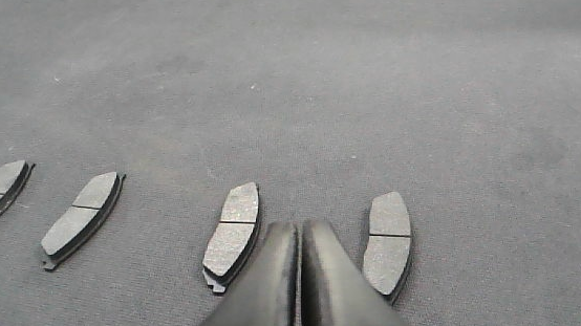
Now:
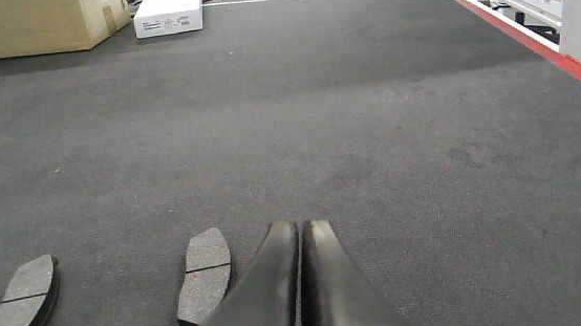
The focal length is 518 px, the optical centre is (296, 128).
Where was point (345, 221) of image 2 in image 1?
[527, 212]
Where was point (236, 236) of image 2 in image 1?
[415, 201]
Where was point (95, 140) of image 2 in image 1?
[285, 58]
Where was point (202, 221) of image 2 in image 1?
[383, 176]
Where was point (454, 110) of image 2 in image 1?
out of view
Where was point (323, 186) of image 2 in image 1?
[507, 162]
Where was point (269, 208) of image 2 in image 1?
[448, 176]
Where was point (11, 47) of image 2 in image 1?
out of view
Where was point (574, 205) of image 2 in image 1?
out of view
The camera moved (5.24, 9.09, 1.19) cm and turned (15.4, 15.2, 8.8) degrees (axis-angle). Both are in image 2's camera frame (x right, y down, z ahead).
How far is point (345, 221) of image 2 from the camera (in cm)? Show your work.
Match in image 1: (527, 212)
Lens distortion: small
Corrected for the turn = (527, 212) rotated by (-15.4, -15.2, -8.8) degrees = (407, 325)
Parallax in y = 325 - 221 = 104 px
Pixels from centre = 325 - 128 = 197 px
Depth = (focal length * move down - pixels from centre * move ahead) / parallax = (518 * 9.09 - 197 * 1.19) / 104 = (4708.62 - 234.43) / 104 = 4474.19 / 104 = 43.0 cm
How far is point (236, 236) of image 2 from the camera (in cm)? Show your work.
Match in image 1: (415, 201)
Lens distortion: small
Corrected for the turn = (415, 201) rotated by (-15.4, -15.2, -8.8) degrees = (300, 338)
Parallax in y = 338 - 236 = 102 px
Pixels from centre = 338 - 128 = 210 px
Depth = (focal length * move down - pixels from centre * move ahead) / parallax = (518 * 9.09 - 210 * 1.19) / 102 = (4708.62 - 249.9) / 102 = 4458.72 / 102 = 43.7 cm
